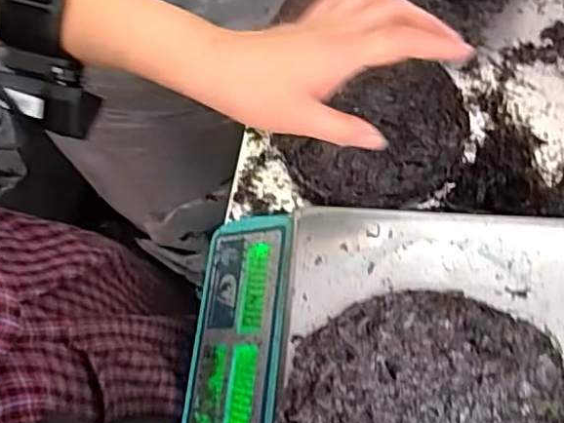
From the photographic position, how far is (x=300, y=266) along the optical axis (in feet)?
1.418

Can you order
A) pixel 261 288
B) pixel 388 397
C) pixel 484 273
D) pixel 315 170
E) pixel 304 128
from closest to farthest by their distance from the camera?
pixel 304 128, pixel 388 397, pixel 484 273, pixel 261 288, pixel 315 170

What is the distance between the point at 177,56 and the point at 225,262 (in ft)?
0.732

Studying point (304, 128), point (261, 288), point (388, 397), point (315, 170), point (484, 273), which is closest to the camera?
point (304, 128)

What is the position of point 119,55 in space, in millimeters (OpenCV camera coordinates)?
(-88, -87, 326)

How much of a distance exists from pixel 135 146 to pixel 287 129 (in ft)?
2.046

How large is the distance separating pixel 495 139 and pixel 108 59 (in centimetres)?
43.9

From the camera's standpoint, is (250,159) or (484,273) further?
(250,159)

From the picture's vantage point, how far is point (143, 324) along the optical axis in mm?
471

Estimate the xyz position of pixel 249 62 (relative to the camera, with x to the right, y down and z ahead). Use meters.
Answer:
(-0.017, -0.084, 0.325)

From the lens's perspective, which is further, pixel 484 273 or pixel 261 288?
pixel 261 288

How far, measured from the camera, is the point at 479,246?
0.417 m

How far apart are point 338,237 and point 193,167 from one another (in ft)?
1.808

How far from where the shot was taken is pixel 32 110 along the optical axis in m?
0.348

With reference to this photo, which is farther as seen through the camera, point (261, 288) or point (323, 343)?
point (261, 288)

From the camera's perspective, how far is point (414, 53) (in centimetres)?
32.8

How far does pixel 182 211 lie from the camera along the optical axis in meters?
1.061

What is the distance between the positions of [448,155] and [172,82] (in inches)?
13.90

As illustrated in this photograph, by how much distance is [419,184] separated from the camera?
0.586 metres

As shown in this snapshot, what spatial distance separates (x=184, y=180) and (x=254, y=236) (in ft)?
1.694

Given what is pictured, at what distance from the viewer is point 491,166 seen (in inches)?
23.83

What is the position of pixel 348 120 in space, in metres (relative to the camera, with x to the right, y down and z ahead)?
(0.041, -0.055, 0.343)

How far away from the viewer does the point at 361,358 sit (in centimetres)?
37.9
